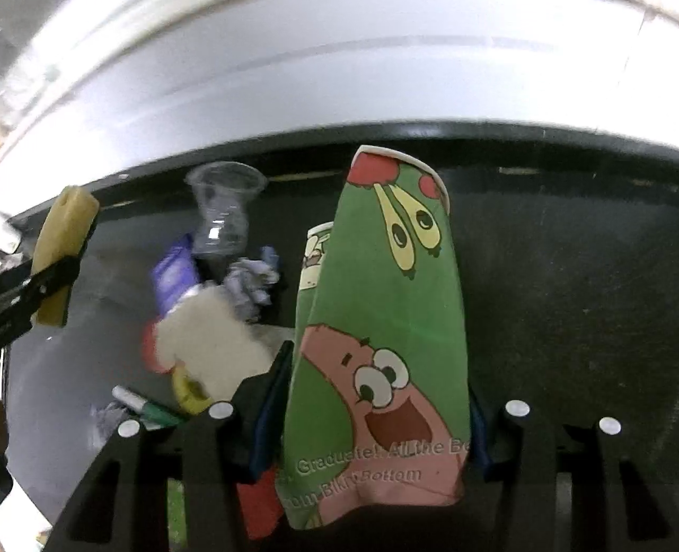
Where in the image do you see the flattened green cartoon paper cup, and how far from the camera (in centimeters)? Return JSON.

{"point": [383, 333], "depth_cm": 9.0}

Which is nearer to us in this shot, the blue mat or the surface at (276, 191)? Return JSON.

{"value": null}

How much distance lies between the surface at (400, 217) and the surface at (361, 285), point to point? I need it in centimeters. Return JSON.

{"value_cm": 2.8}

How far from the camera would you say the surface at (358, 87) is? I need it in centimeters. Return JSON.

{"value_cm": 20.4}

